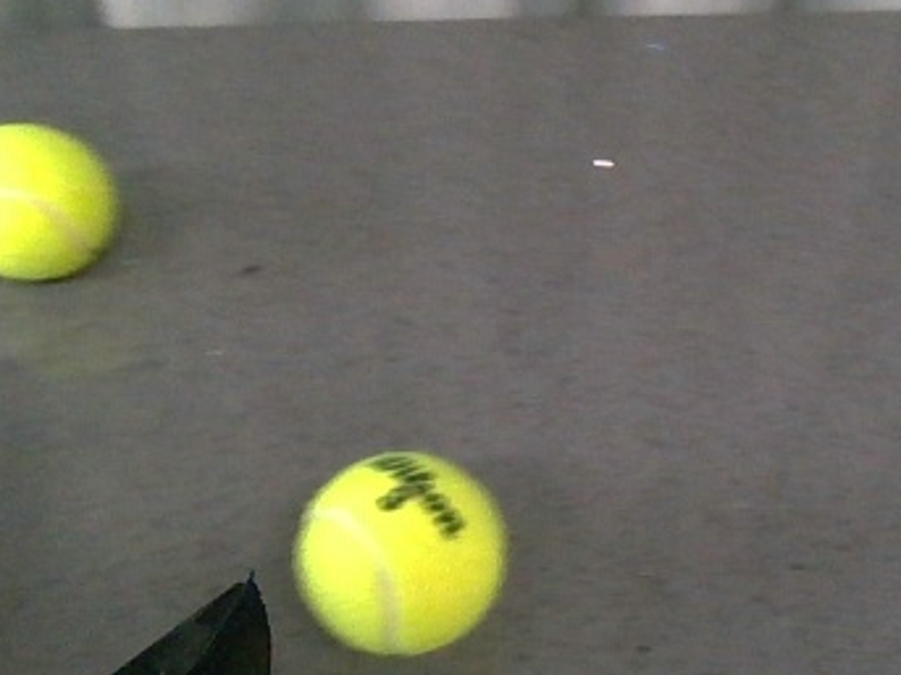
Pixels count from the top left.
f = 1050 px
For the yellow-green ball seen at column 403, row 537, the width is 0.066 m.
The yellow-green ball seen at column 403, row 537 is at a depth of 0.309 m.
